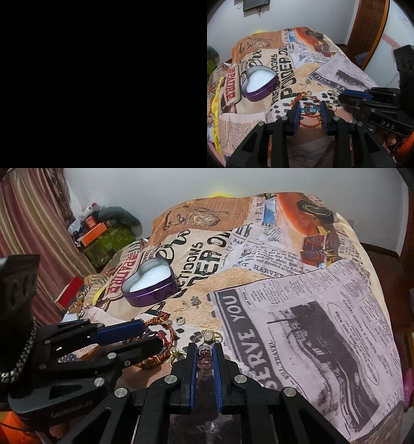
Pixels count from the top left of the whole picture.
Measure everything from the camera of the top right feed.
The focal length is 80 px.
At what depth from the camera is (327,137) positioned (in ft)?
0.301

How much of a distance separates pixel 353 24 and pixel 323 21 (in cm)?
87.8

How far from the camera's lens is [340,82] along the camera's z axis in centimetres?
20.0

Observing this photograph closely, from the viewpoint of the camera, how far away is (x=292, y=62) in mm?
272

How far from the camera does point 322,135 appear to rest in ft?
0.312

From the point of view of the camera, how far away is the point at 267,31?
0.934 metres

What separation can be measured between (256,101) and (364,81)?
36.8 centimetres

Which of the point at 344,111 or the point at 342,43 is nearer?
the point at 344,111

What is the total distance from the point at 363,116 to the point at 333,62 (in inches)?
10.21

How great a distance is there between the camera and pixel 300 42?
0.534 m

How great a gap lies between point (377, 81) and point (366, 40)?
3.539 ft

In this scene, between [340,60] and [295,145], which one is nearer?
[295,145]

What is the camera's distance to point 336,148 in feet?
0.139

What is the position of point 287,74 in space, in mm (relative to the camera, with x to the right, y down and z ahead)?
(-69, -25, 229)

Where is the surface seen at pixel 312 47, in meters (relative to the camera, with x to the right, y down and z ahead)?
(0.014, -0.227, 0.469)

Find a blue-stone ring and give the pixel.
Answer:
[310, 109]

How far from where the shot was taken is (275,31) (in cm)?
100.4

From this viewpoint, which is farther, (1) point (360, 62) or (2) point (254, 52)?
(1) point (360, 62)
